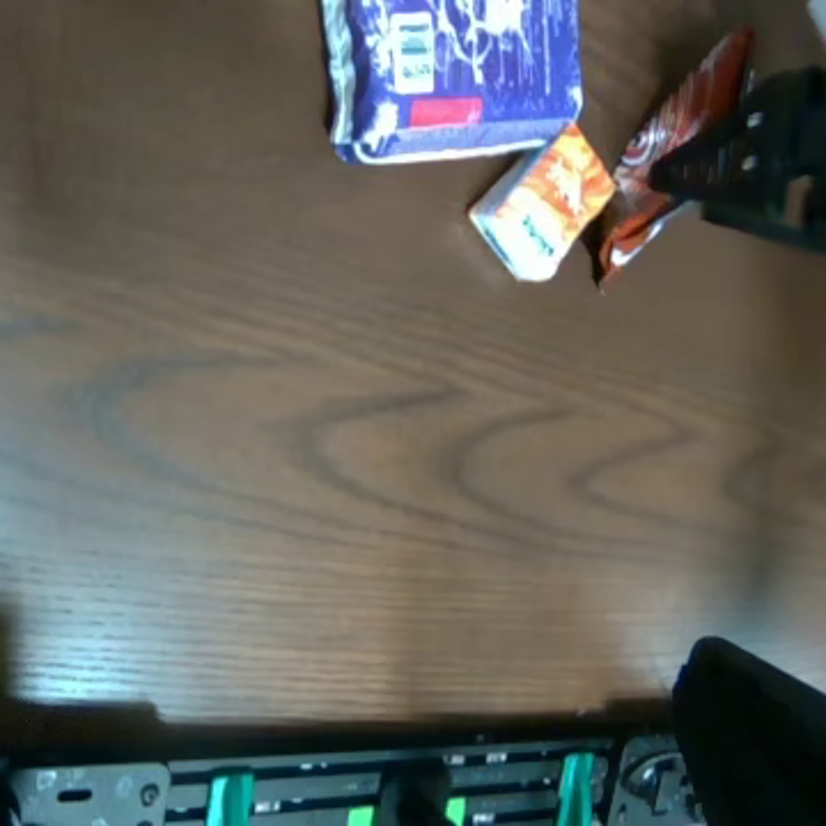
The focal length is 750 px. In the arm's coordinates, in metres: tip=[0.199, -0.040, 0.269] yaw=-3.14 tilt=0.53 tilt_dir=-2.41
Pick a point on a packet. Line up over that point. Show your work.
Packet: pixel (457, 69)
Going straight down, the gripper lands at: (74, 423)
Offset right in the picture ≈ 0.168 m
Offset up in the picture ≈ 0.166 m
Picture right, in the arm's axes = (cos(yaw), sin(yaw)) = (cos(-3.14), sin(-3.14)) = (-1.000, -0.002)
Picture up, in the arm's axes = (-sin(yaw), cos(yaw)) = (0.002, -1.000)
Move = offset right × picture right + offset up × picture up = 0.168 × (-1.000, -0.002) + 0.166 × (0.002, -1.000) = (-0.168, -0.166) m
New position = tip + move = (0.199, -0.040) + (-0.168, -0.166) = (0.031, -0.206) m
Length of the move = √((-0.168)² + (-0.166)²) = 0.236 m
Already lined up (within 0.02 m)? 0.236 ≥ 0.02, so no
